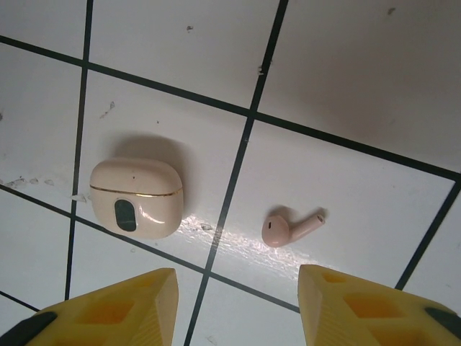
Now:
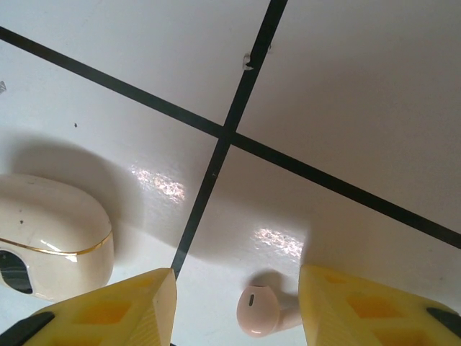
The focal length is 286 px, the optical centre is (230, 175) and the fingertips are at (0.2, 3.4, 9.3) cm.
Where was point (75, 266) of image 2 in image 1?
[164, 205]
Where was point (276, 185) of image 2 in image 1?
[285, 143]
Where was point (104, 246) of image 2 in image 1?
[180, 193]
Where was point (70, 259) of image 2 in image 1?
[162, 200]
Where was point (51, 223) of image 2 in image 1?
[151, 177]
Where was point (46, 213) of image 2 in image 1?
[148, 171]
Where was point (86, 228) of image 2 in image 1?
[170, 180]
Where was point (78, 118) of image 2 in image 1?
[159, 117]
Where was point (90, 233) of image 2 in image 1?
[172, 183]
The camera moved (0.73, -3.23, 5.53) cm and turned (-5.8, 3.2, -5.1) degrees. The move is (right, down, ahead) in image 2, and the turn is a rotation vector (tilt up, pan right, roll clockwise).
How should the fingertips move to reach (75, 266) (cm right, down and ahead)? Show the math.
Match in image 1: (164, 205)
Lens distortion: small
With the camera's turn undone = (164, 205) rotated by (5.8, -3.2, 5.1) degrees = (146, 169)
Parallax in y = 169 − 266 = -97 px
Pixels from centre = 169 − 175 = -6 px
Depth = (focal length × move down − pixels from centre × move ahead) / parallax = (286 × (-3.23) − (-6) × 5.53) / (-97) = (-923.78 − (-33.18)) / (-97) = -890.6 / (-97) = 9.2 cm
Right of the camera = (x − centre x) × depth / focal length = (75 − 230) × 9.2 / 286 = -5.0 cm
Down from the camera = (y − centre y) × depth / focal length = (266 − 175) × 9.2 / 286 = 2.9 cm
Offset = (right, down, depth) − fingertips = (-5.0, 2.9, 9.2) − (0.2, 3.4, 9.3) = (-5.2, -0.5, -0.1) cm
If I closed now, would that point be between the fingertips? no
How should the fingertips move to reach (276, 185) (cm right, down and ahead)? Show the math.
Match in image 1: (285, 143)
Lens distortion: small
With the camera's turn undone = (285, 143) rotated by (5.8, -3.2, 5.1) degrees = (273, 118)
Parallax in y = 118 − 185 = -67 px
Pixels from centre = 118 − 175 = -57 px
Depth = (focal length × move down − pixels from centre × move ahead) / parallax = (286 × (-3.23) − (-57) × 5.53) / (-67) = (-923.78 − (-315.21)) / (-67) = -608.57 / (-67) = 9.1 cm
Right of the camera = (x − centre x) × depth / focal length = (276 − 230) × 9.1 / 286 = 1.5 cm
Down from the camera = (y − centre y) × depth / focal length = (185 − 175) × 9.1 / 286 = 0.3 cm
Offset = (right, down, depth) − fingertips = (1.5, 0.3, 9.1) − (0.2, 3.4, 9.3) = (1.3, -3.1, -0.2) cm
If I closed now, would that point be between the fingertips? no
